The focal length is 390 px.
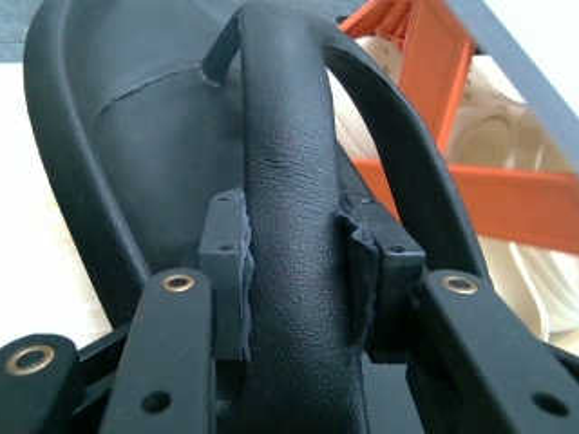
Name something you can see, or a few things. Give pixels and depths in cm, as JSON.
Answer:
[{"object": "strap", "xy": [295, 181], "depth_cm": 10.1}]

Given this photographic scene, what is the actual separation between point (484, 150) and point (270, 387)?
0.717 ft

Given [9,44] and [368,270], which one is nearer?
[368,270]

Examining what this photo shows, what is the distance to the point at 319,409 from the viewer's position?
8.2 cm

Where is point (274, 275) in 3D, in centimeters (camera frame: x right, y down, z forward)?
(-0.4, 1.4, 9.1)

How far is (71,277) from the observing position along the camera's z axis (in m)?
0.209

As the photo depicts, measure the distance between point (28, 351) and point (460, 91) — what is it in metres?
0.188

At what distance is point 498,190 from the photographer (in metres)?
0.178

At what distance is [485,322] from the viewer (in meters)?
0.065

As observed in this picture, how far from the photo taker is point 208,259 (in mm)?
77

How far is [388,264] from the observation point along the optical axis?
7.9 centimetres

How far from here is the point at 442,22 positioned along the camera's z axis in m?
0.178

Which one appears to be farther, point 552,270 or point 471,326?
point 552,270

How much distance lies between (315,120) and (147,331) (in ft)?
0.261

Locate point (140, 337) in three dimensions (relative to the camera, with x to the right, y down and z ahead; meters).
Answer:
(-0.023, 0.019, 0.059)

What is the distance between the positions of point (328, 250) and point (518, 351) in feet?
0.146

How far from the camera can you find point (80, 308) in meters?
0.204

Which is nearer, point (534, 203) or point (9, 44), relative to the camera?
point (534, 203)
